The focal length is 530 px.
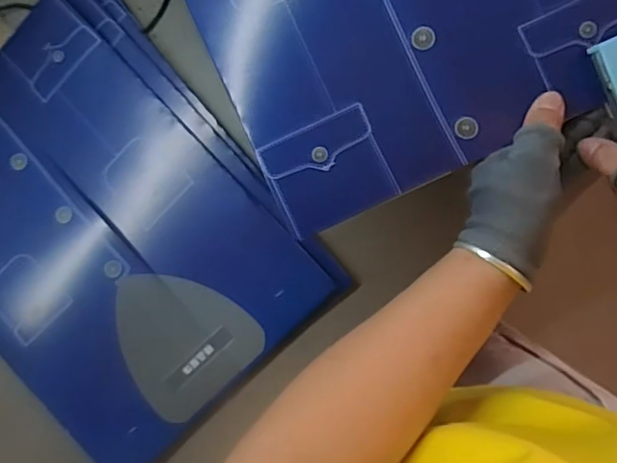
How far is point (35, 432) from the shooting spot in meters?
0.568

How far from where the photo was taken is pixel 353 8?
37.4cm

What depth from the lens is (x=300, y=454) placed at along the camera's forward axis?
29.8 cm

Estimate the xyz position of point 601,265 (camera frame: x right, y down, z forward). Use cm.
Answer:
(60.9, 7.0, 111.5)

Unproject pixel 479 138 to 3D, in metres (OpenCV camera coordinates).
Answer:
(0.120, -0.065, 0.373)

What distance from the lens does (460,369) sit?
0.339 meters

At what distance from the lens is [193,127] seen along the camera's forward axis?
49.3 centimetres

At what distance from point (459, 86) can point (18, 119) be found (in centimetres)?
41.1

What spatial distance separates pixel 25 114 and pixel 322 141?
318 mm

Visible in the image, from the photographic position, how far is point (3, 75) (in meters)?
0.505

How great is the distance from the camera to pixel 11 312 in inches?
19.65

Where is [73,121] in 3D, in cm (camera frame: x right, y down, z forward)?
(-22.6, -10.6, 50.0)

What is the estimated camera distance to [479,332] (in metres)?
0.342

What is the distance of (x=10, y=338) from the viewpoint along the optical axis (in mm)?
499

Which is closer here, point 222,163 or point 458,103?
point 458,103

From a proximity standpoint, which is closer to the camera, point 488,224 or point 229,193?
point 488,224

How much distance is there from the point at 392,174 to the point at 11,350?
39.9 centimetres

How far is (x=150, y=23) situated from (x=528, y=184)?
39.1 cm

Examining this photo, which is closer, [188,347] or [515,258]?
[515,258]

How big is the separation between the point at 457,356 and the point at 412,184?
11.8 cm

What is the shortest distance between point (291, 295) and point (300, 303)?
11 millimetres
